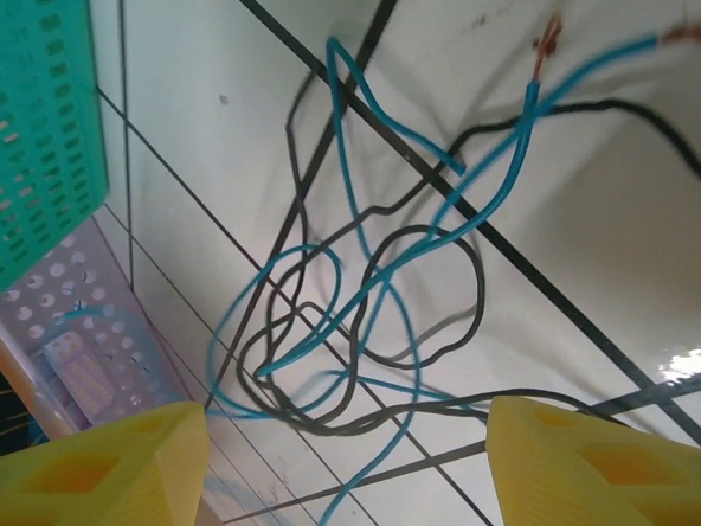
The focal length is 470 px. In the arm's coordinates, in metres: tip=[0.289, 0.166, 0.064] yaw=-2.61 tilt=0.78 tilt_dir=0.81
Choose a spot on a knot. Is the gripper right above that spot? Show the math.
Knot: pixel (348, 328)
Where the gripper would land: (479, 291)
Offset right in the image ≈ -0.045 m
Offset up in the image ≈ -0.047 m
Image right, in the arm's axes = (cos(yaw), sin(yaw)) = (cos(-2.61), sin(-2.61)) = (-0.862, -0.507)
Image up, in the arm's axes = (-sin(yaw), cos(yaw)) = (0.507, -0.862)
Move = offset right · image right + offset up · image up = -0.045 · (-0.862, -0.507) + (-0.047) · (0.507, -0.862) = (0.015, 0.063) m
New position = tip + move = (0.289, 0.166) + (0.015, 0.063) = (0.304, 0.229) m
Length of the move = √(0.015² + 0.063²) = 0.065 m
Lined up (within 0.02 m)? 0.065 ≥ 0.02, so no
